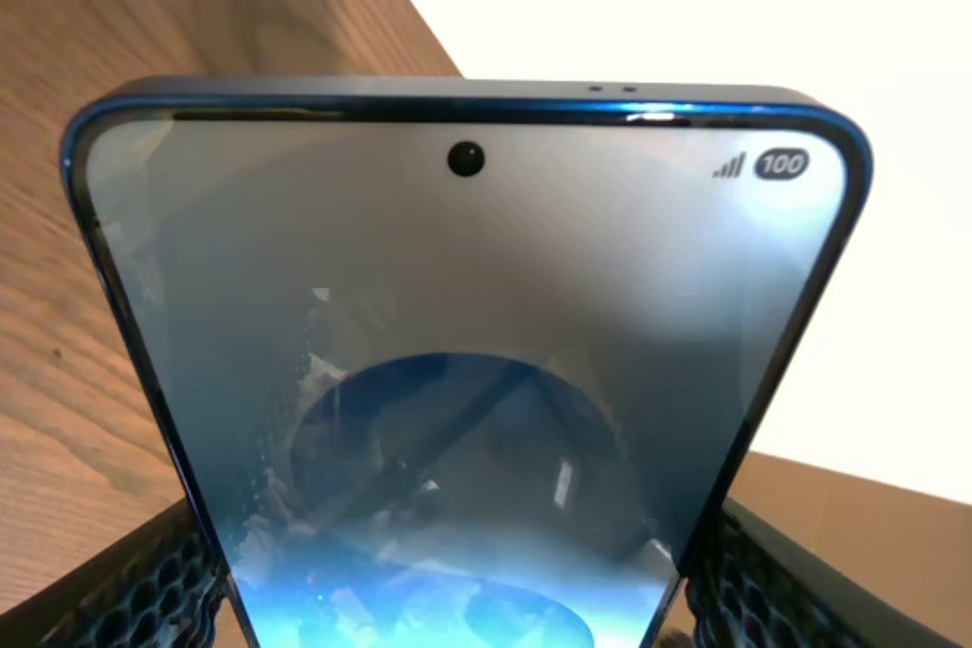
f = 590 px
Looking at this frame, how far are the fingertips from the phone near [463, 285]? It measures 49 millimeters.
